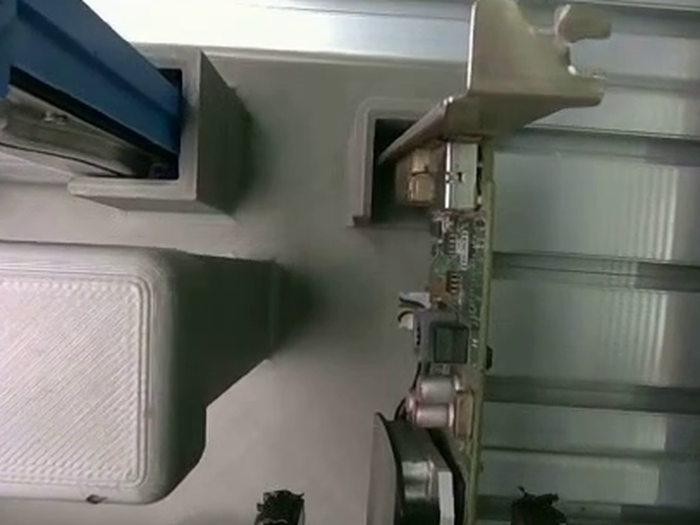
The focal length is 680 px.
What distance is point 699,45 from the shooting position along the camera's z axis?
21.1 cm

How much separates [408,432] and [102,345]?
9.4cm

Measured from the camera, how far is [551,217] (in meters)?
0.214

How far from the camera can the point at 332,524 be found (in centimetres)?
21.4

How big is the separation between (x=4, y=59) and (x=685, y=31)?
0.195 metres

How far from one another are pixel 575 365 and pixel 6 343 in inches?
7.10

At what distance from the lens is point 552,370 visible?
214mm

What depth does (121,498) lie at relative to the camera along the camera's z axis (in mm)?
73

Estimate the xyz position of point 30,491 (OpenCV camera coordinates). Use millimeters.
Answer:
(-35, 25, 73)

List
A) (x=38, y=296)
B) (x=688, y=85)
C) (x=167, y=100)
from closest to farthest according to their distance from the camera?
(x=38, y=296)
(x=167, y=100)
(x=688, y=85)

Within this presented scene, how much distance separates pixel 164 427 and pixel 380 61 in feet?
0.548

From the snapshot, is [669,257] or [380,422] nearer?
[380,422]

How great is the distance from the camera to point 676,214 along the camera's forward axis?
21.1 centimetres

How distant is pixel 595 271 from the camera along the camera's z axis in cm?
21.3

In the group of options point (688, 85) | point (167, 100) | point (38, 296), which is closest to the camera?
point (38, 296)

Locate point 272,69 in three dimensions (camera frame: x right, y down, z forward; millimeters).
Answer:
(-24, -59, 215)

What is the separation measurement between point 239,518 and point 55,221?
4.37 inches

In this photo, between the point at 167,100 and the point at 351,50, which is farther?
the point at 351,50

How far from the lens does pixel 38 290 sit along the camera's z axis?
2.84 inches

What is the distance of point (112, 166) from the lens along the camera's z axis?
6.47 inches

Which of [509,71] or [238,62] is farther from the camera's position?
[238,62]

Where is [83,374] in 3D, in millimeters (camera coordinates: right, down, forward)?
(-28, 12, 72)
